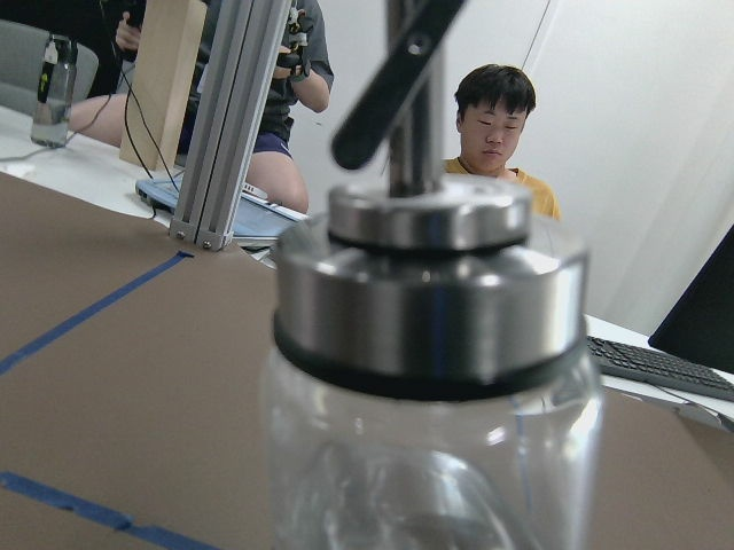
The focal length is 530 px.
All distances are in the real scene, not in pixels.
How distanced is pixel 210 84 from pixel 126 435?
15.16 inches

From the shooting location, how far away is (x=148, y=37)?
3.835ft

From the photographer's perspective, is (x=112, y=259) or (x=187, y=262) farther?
(x=187, y=262)

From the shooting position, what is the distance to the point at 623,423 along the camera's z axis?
0.57 metres

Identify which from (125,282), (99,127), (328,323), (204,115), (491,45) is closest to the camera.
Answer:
(328,323)

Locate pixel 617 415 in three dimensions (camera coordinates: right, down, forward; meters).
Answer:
(0.276, 0.158, 0.587)

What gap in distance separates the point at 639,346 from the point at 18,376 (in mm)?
1204

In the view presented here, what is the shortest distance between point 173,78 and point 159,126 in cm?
11.4

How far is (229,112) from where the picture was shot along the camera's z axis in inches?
22.46

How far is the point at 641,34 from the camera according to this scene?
2220mm

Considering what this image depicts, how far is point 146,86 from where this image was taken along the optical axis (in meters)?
1.20

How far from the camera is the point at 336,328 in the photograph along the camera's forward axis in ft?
0.99

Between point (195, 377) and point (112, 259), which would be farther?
point (112, 259)

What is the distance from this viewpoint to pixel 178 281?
0.53m

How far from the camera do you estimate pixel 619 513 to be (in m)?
0.42

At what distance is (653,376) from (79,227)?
99.5 centimetres

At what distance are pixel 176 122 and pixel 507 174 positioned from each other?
0.92 metres

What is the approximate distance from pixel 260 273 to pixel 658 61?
7.541 ft

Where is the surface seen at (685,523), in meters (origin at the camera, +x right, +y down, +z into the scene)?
(0.262, 0.207, 0.436)

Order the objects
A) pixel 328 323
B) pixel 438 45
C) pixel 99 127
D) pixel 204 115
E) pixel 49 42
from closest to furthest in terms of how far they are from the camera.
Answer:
pixel 438 45 → pixel 328 323 → pixel 204 115 → pixel 49 42 → pixel 99 127

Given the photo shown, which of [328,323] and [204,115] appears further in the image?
[204,115]

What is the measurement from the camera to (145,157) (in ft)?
4.09

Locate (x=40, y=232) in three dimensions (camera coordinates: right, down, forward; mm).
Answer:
(-330, -42, 532)
